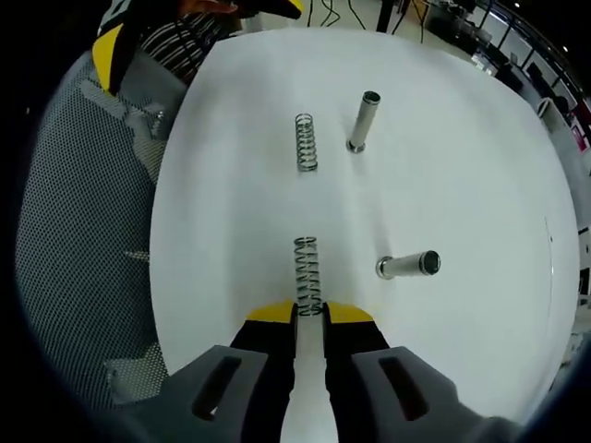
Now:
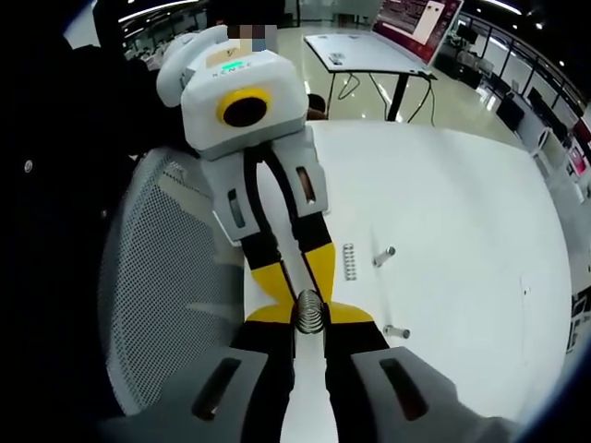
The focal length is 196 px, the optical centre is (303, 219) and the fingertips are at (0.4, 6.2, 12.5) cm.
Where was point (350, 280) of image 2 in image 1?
[308, 169]
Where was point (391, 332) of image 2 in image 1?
[393, 268]
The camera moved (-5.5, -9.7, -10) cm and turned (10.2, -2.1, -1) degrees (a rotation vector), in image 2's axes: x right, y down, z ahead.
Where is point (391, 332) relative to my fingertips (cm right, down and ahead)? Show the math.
In image 1: (393, 268)
Lens distortion: too large to triangulate
Depth ≈ 20.2 cm
Right of the camera ≈ 11.3 cm
Down from the camera ≈ 14.5 cm
Offset = (right, down, depth) - fingertips = (11.3, 14.5, 20.2) - (0.4, 6.2, 12.5) = (10.9, 8.3, 7.7) cm
Between the fingers? no
